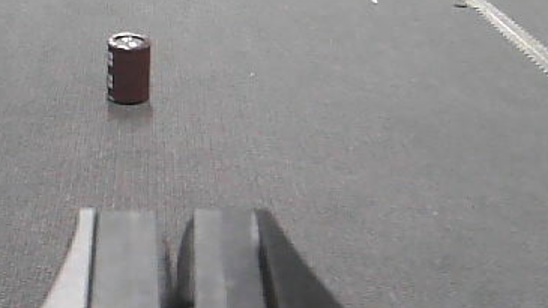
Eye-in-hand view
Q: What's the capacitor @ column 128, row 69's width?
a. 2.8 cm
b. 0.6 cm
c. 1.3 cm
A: a. 2.8 cm
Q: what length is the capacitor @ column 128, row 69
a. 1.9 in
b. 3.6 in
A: a. 1.9 in
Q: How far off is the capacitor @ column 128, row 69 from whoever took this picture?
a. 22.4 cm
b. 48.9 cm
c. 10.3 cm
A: b. 48.9 cm
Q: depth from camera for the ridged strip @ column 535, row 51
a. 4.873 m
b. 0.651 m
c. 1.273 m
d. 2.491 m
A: b. 0.651 m
